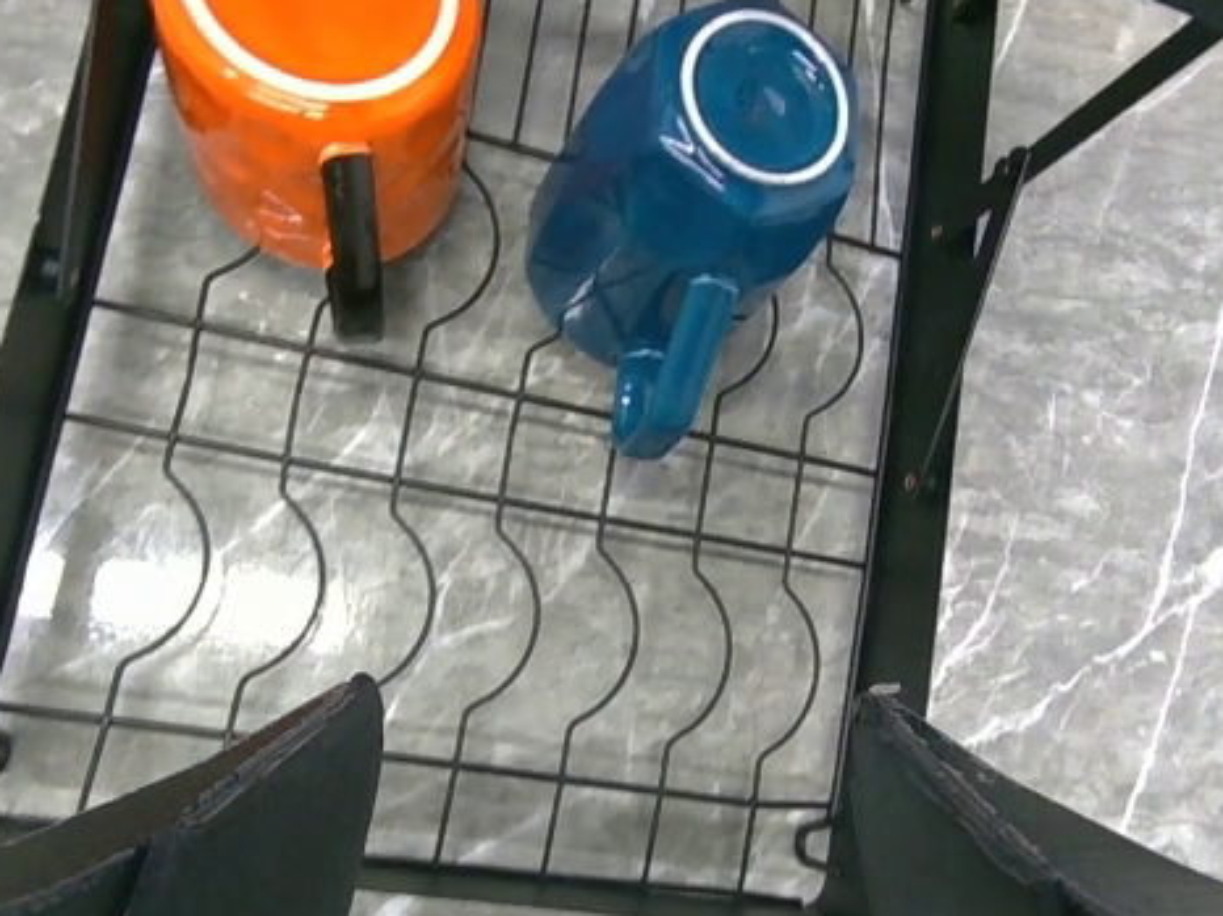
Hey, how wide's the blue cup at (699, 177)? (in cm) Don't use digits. Seven centimetres
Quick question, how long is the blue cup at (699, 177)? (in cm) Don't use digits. Twelve centimetres
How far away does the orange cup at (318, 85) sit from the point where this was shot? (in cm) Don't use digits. Twenty-six centimetres
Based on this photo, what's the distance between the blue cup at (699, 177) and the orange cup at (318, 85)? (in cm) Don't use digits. Ten centimetres
